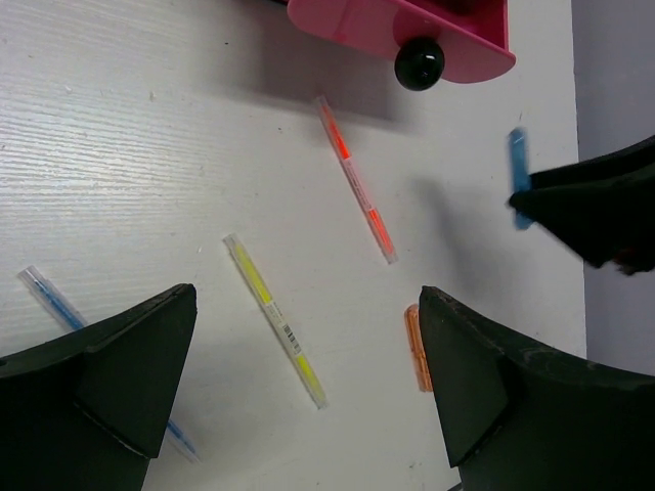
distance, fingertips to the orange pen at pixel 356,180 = 0.200 m.
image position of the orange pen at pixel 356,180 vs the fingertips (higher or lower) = Higher.
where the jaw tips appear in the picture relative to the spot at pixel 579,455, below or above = Above.
